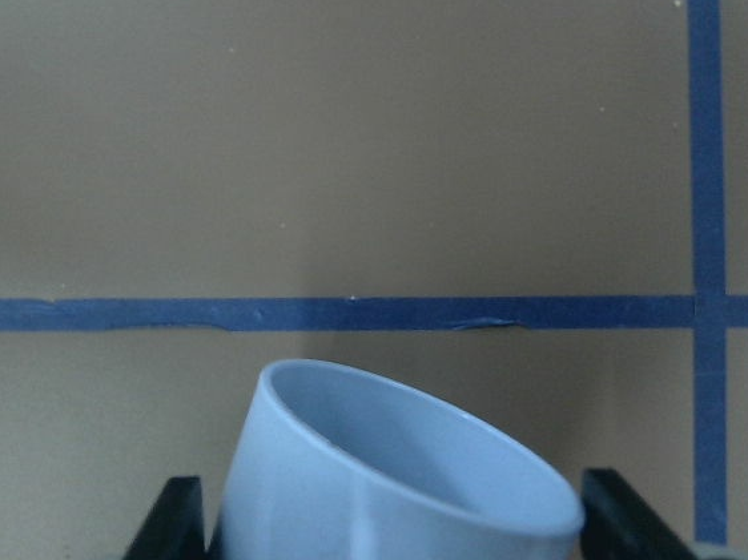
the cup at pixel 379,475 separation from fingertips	1.7 inches.
